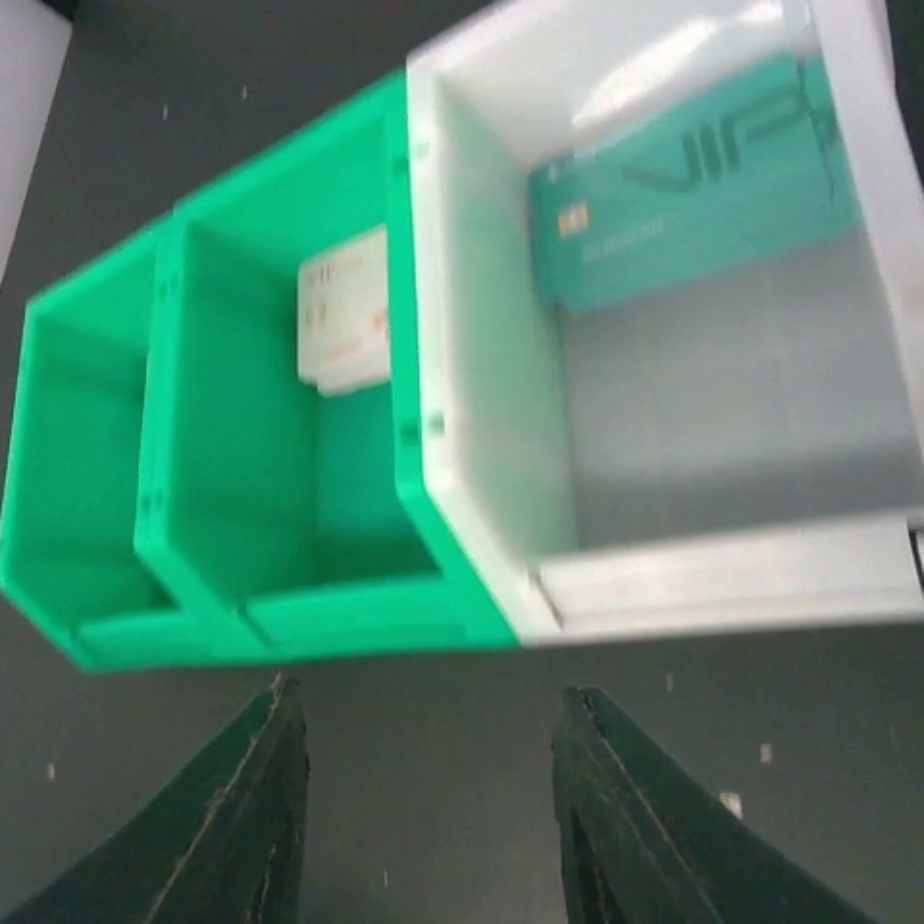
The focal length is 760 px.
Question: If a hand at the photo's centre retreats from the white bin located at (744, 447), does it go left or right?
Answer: left

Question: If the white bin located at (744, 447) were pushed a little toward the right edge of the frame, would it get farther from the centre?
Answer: yes

